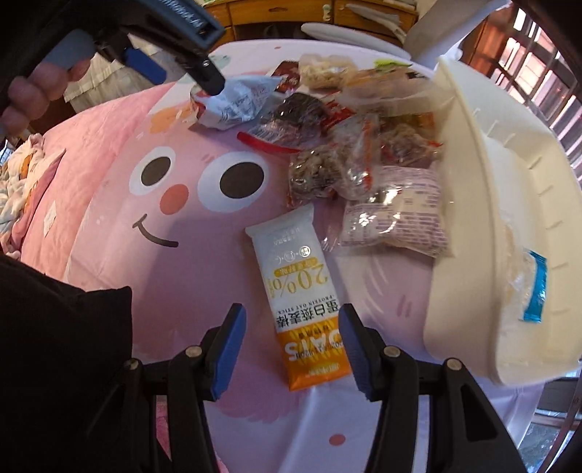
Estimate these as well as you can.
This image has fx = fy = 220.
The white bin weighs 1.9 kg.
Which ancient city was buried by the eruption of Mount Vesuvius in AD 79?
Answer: Pompeii
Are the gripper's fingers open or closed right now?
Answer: Open
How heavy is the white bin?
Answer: The white bin weighs 1.9 kg.
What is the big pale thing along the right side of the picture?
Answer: It is a white plastic bin with a few items inside.
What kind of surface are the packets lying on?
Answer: A pink surface with cartoon faces
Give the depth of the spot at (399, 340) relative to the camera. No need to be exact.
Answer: 143 millimeters
